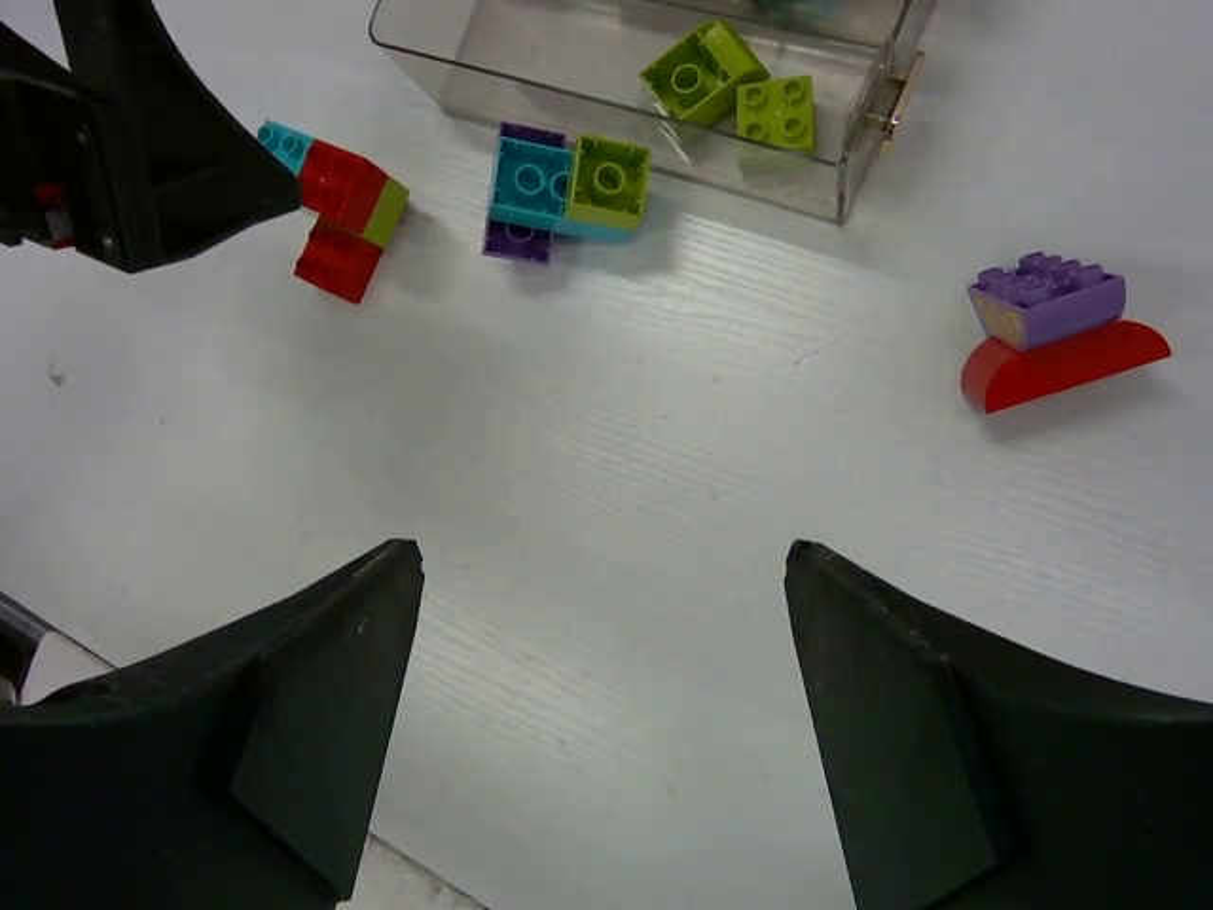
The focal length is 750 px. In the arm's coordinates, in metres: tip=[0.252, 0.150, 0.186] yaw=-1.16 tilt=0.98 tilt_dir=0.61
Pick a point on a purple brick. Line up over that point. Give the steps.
Purple brick: at (1050, 298)
Going straight down, the gripper lands at: (735, 539)
Error right in the image ≈ 0.117 m
Error up in the image ≈ 0.081 m
Image right, in the arm's axes = (cos(yaw), sin(yaw)) = (cos(-1.16), sin(-1.16)) = (0.399, -0.917)
Image up, in the arm's axes = (-sin(yaw), cos(yaw)) = (0.917, 0.399)
Move = error right * image right + error up * image up = 0.117 * (0.399, -0.917) + 0.081 * (0.917, 0.399) = (0.121, -0.075) m
Goal = tip + move = (0.252, 0.150) + (0.121, -0.075) = (0.373, 0.075) m
Distance to move = sqrt(0.121^2 + (-0.075)^2) = 0.142 m
Lined up already (within 0.02 m)? 0.142 >= 0.02, so no
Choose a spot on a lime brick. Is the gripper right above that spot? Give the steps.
Lime brick: at (696, 76)
Going straight down, the gripper lands at: (735, 539)
Error right in the image ≈ -0.008 m
Error up in the image ≈ 0.206 m
Image right, in the arm's axes = (cos(yaw), sin(yaw)) = (cos(-1.16), sin(-1.16)) = (0.399, -0.917)
Image up, in the arm's axes = (-sin(yaw), cos(yaw)) = (0.917, 0.399)
Move = error right * image right + error up * image up = -0.008 * (0.399, -0.917) + 0.206 * (0.917, 0.399) = (0.186, 0.090) m
Goal = tip + move = (0.252, 0.150) + (0.186, 0.090) = (0.438, 0.240) m
Distance to move = sqrt(0.186^2 + 0.090^2) = 0.207 m
Lined up (within 0.02 m)? 0.207 >= 0.02, so no
